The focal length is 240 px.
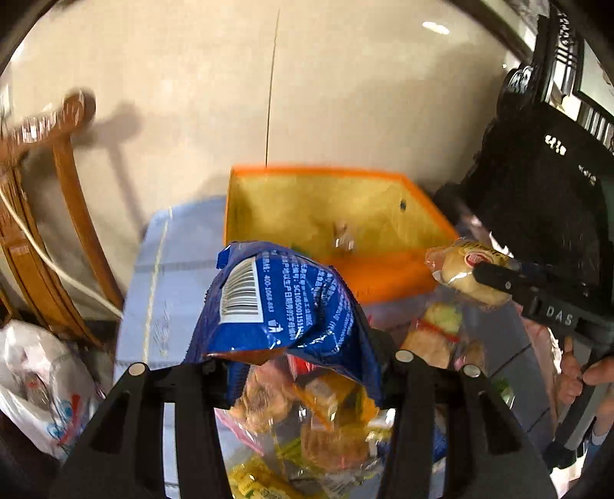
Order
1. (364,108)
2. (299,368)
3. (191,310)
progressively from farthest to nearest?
(364,108) > (191,310) > (299,368)

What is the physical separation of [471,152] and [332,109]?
39.5cm

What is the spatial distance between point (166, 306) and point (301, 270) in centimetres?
29.6

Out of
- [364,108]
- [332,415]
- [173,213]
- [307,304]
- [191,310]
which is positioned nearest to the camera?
[307,304]

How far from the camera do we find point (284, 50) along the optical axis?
0.266 metres

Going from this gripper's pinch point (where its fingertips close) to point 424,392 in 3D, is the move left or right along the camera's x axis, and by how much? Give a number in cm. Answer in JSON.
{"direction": "right", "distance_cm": 3.6}

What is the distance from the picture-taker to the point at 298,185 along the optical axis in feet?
1.341

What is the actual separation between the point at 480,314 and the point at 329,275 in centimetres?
43.4

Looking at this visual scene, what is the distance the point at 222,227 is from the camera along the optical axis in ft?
1.371

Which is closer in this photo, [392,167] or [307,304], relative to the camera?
[307,304]

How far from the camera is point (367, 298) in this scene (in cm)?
32.9

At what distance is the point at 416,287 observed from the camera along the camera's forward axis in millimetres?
342

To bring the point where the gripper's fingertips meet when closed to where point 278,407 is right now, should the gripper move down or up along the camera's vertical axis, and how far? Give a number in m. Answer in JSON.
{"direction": "down", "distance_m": 0.125}

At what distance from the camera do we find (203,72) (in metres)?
0.264

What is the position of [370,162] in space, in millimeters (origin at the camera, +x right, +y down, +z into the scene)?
(137, -189, 450)

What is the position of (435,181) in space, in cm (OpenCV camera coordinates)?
(33.4, -18.2, 51.3)

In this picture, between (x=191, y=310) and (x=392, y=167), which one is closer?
(x=191, y=310)

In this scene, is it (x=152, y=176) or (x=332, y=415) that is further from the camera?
(x=152, y=176)

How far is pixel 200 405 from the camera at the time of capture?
0.052 metres

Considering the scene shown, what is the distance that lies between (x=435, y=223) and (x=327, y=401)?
32.4 cm

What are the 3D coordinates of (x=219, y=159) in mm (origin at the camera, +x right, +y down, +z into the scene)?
(-153, -170, 386)

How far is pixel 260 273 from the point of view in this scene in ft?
0.285

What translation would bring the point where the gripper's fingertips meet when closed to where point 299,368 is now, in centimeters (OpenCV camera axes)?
(-0.4, 8.7, 9.9)

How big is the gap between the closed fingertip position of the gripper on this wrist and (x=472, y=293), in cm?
14.9

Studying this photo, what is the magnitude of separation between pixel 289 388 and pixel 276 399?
0.019 meters

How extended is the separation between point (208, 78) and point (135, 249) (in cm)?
42.4

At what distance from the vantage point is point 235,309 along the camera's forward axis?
7.7cm
